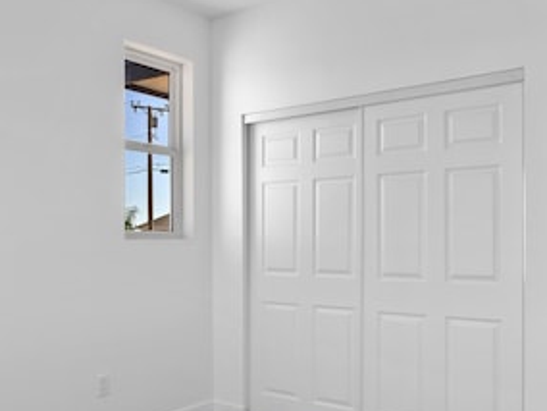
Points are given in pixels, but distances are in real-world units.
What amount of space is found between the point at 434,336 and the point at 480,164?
99 cm

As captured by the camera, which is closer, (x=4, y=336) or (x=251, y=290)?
(x=4, y=336)

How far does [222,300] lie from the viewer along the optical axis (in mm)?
4564

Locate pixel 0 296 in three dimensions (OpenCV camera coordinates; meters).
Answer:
(-1.39, 0.47, 3.29)

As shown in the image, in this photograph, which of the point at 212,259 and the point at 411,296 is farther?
the point at 212,259

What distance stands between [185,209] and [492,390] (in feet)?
7.49

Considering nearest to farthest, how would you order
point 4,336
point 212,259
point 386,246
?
1. point 4,336
2. point 386,246
3. point 212,259

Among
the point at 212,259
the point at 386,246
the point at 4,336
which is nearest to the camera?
the point at 4,336

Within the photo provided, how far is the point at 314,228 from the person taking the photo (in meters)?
4.22

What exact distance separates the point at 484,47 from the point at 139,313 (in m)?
2.54

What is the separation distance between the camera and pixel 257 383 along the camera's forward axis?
4.45 metres

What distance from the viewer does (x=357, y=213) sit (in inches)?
158

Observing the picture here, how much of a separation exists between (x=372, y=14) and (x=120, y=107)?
63.7 inches

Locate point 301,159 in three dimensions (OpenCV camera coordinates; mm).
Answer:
(182, -299, 4305)

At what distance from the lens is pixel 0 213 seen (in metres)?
3.31

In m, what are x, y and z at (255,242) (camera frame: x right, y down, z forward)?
(-0.13, 0.26, 4.50)

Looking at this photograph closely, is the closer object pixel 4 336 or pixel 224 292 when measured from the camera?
pixel 4 336

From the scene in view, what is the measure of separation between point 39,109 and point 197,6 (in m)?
1.46

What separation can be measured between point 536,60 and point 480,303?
129 cm

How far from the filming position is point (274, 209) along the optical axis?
4413 mm

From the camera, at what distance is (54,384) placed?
3533 mm

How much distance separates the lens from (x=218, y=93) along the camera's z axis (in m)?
4.64

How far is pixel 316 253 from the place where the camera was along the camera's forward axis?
13.8 feet
